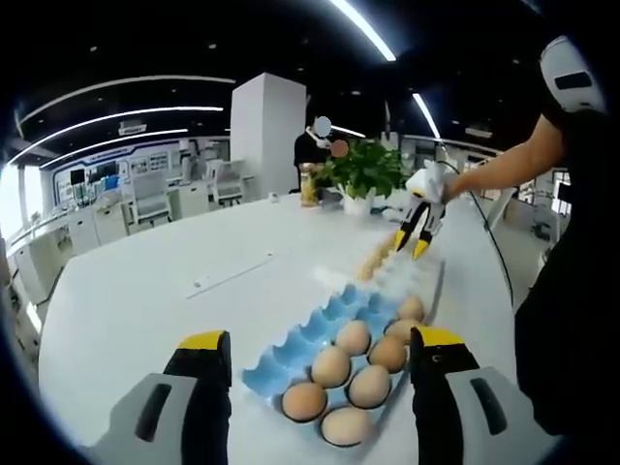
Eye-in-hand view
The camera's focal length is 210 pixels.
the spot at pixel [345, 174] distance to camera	774 millimeters.
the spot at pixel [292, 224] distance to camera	747 millimeters.
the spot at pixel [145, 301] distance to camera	287 millimeters.
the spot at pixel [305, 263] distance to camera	468 millimeters.
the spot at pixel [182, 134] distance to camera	4305 millimeters.
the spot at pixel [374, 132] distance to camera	3856 millimeters.
